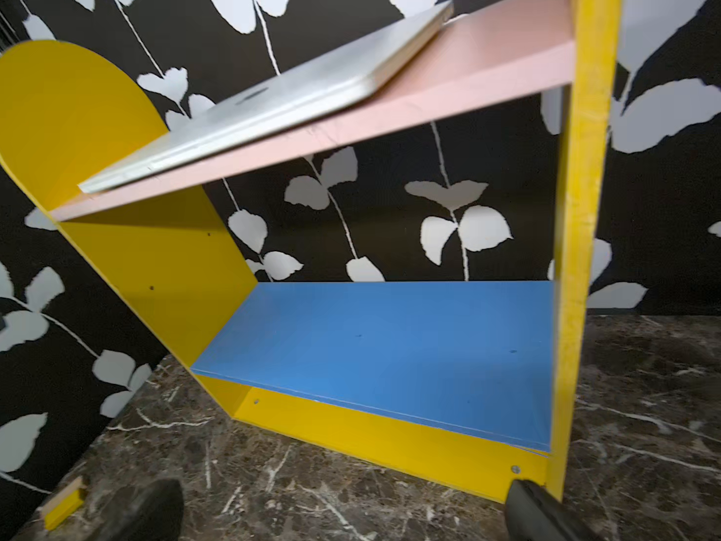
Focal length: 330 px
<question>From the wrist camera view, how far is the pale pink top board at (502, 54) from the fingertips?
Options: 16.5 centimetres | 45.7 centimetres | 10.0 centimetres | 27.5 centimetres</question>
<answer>16.5 centimetres</answer>
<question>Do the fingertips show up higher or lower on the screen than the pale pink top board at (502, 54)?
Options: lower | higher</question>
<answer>lower</answer>
